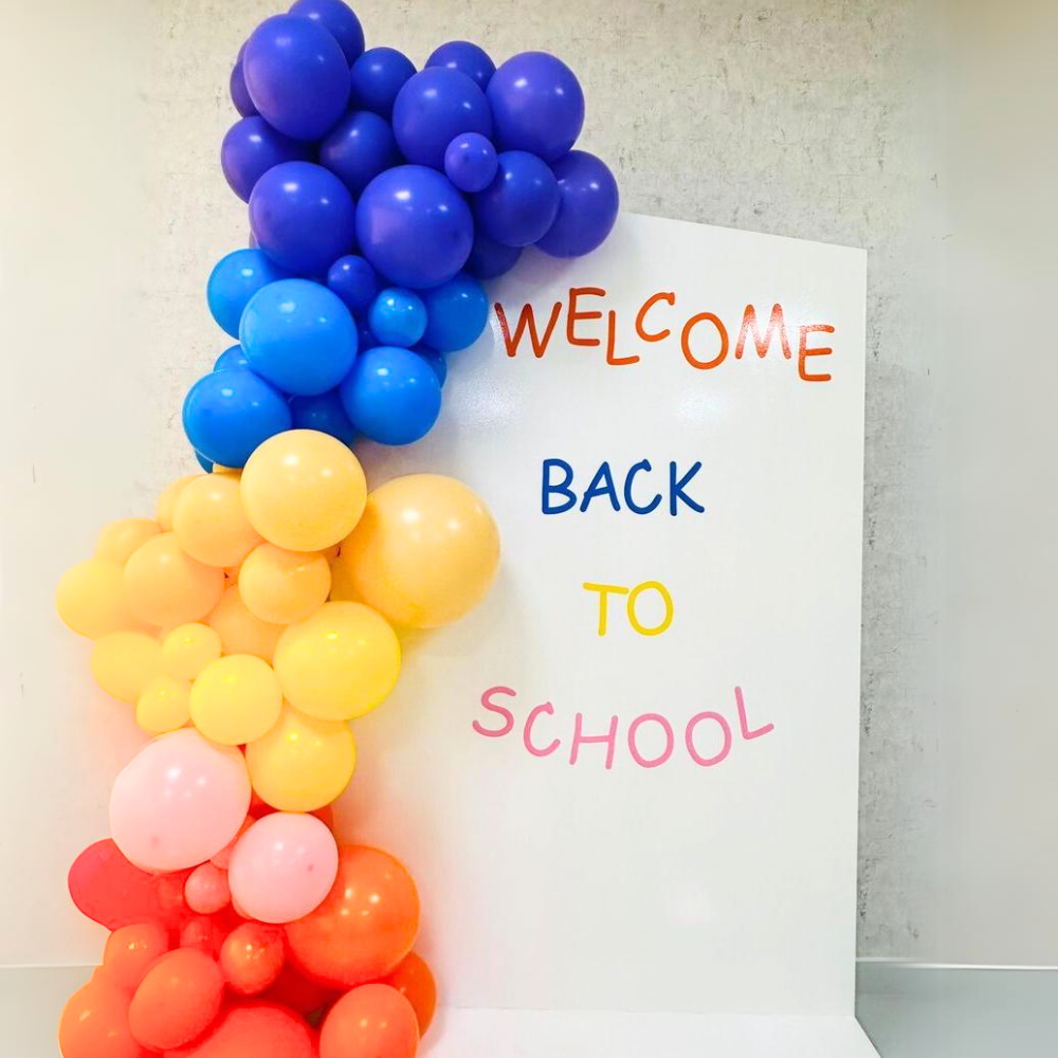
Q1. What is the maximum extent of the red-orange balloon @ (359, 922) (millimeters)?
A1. 305 millimeters.

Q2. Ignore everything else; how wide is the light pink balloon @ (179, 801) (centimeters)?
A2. 32.0 centimeters.

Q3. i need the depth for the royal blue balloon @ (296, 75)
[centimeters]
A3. 303.7 centimeters.

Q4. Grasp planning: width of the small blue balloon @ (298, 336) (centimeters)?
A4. 25.5 centimeters.

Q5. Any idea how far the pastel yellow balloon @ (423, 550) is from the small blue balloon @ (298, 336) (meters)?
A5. 0.521 meters.

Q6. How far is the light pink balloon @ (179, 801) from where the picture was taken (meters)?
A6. 3.021 meters.

